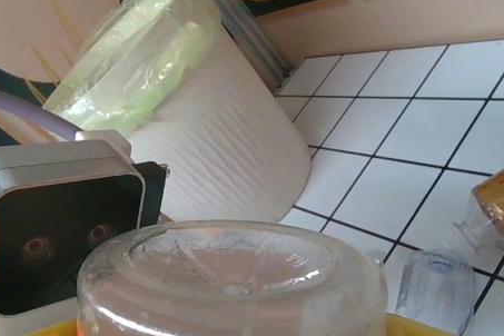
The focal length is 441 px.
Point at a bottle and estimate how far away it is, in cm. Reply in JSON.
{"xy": [230, 331], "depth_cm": 6.1}
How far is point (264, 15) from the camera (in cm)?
82.2
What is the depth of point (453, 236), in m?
0.42
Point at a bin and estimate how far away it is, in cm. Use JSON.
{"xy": [197, 130], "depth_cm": 49.4}
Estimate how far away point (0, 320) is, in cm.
12.2
